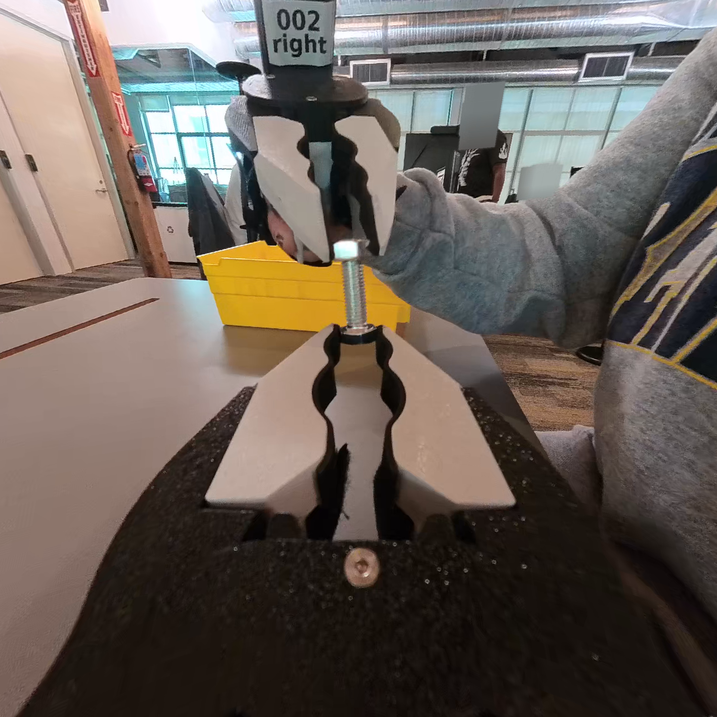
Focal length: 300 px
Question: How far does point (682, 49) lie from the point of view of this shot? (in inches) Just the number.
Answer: 167.8

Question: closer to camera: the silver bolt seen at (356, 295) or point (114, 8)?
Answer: silver bolt seen at (356, 295)

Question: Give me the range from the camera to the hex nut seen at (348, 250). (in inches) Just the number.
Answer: 4.7

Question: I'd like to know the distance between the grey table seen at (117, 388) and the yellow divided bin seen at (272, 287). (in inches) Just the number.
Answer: 8.3

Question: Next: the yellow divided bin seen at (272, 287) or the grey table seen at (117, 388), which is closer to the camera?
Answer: grey table

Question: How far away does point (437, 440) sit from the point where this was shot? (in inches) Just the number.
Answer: 3.0

